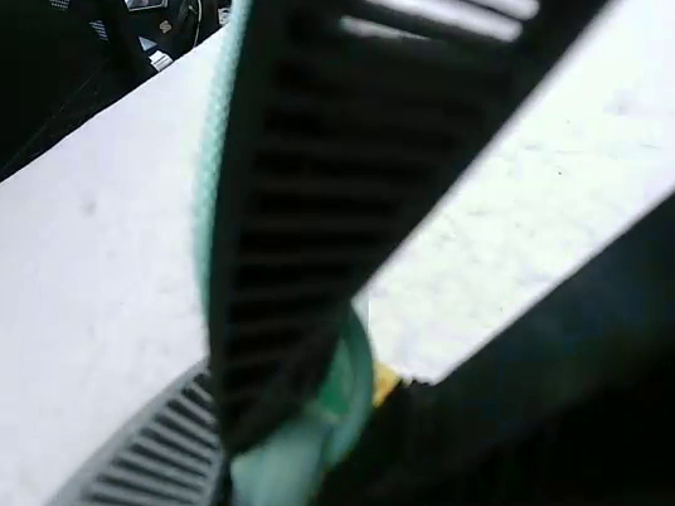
the surface at (71, 298) range from camera - 39.5 cm
line length the surface at (441, 456) to the surface at (71, 298) - 37.8 cm
the surface at (441, 456) range from camera - 7.5 cm
the surface at (655, 174) depth - 34.8 cm
relative depth the surface at (552, 239) wrt the surface at (529, 403) - 26.8 cm
